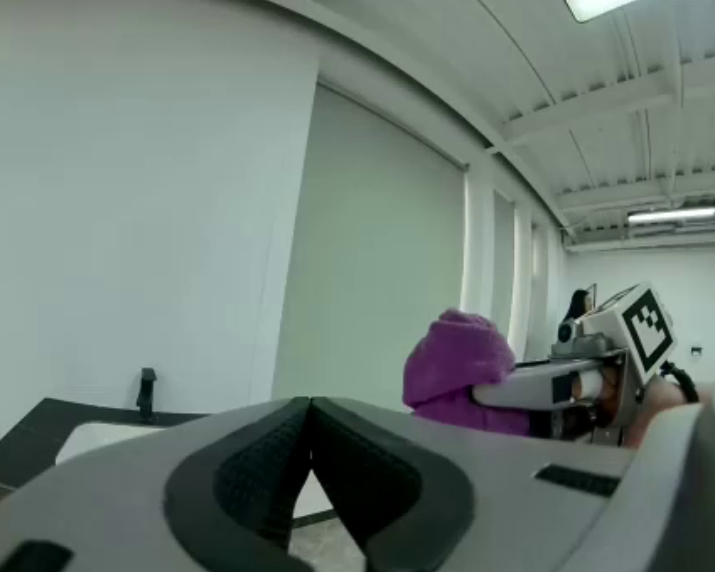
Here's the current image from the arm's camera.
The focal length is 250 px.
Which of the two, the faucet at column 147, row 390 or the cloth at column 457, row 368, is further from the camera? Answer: the faucet
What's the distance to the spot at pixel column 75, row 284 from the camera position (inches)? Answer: 21.9 in
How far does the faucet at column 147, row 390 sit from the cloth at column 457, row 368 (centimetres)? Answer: 94.5 cm
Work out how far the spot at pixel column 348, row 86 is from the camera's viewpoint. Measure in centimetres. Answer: 142.3 cm
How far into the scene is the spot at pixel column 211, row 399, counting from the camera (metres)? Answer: 0.853 m
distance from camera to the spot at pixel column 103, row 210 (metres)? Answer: 0.611 m
